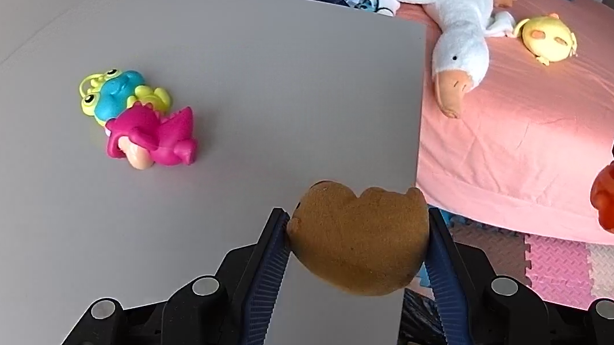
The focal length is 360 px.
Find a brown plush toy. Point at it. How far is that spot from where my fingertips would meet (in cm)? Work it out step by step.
Where the fingertips would meet: at (357, 232), depth ≈ 13.1 cm
Brown plush toy: at (363, 244), depth ≈ 10.1 cm
Forward = object depth − fingertip depth = 10.1 − 13.1 = -3.0 cm
Right of the fingertips ≈ 0.2 cm
Down from the fingertips ≈ -0.4 cm
Total distance = √(forward² + right² + down²) = √((-3.0)² + 0.2² + (-0.4)²) = 3.0 cm
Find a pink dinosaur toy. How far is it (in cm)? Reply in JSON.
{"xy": [146, 137], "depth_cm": 19.1}
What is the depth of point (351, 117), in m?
0.281
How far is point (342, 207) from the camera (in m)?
0.108
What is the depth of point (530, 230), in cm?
105.9
